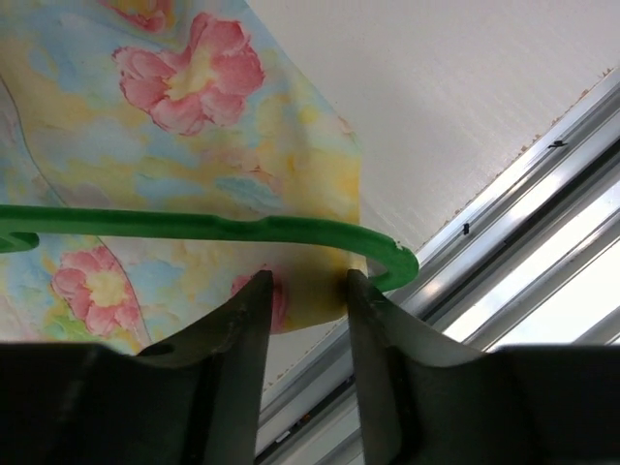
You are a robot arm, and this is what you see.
[request] Is the separation between the spot at (46,283) and the camera under 12 in?
a) No b) Yes
[reply] b
[request] Let me know whether the spot at (290,40) is farther from the camera than 4 in.
a) No b) Yes
[reply] b
[request] How far away does the spot at (601,319) sit from the point where this was shot?
a) 12.0 in b) 3.5 in c) 6.5 in d) 22.1 in
[reply] c
[request] Find the distance between the skirt @ (194,145) and the spot at (393,292).
a) 7.8 in b) 4.3 in
[reply] b
[request] how far away is the skirt @ (194,145) from the camera in this shot
a) 6.2 in b) 1.6 in c) 4.0 in d) 2.5 in
[reply] a
[request] Which is closer to where the photo was taken from, the spot at (350,248) or the spot at (27,318)?
a) the spot at (350,248) b) the spot at (27,318)
[reply] a
[request] Find the distance between the spot at (27,318) and the spot at (46,283).
a) 1.5 in b) 0.9 in c) 2.7 in
[reply] b
[request] What's the range from the camera to the spot at (409,233)?
a) 1.5 in b) 7.0 in c) 3.3 in
[reply] b
